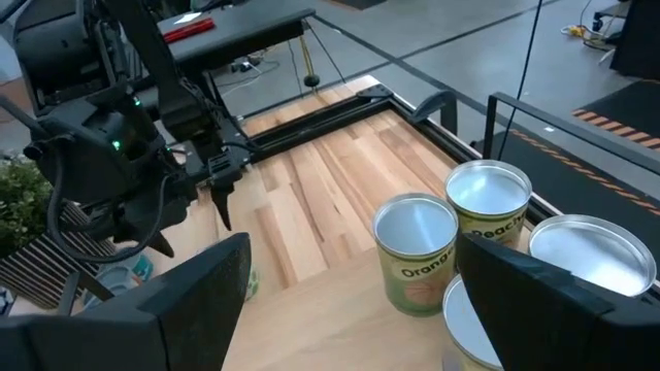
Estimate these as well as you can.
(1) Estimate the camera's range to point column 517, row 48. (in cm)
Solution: It's 266.2 centimeters away.
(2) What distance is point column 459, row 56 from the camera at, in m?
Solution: Close to 2.782 meters.
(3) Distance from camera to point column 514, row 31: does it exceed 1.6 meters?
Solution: Yes
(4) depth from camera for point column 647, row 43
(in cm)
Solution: It's about 193.4 centimeters away.
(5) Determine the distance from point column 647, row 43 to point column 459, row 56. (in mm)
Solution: It comes to 1163 millimeters.
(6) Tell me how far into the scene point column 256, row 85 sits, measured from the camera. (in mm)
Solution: I'd estimate 3149 millimeters.
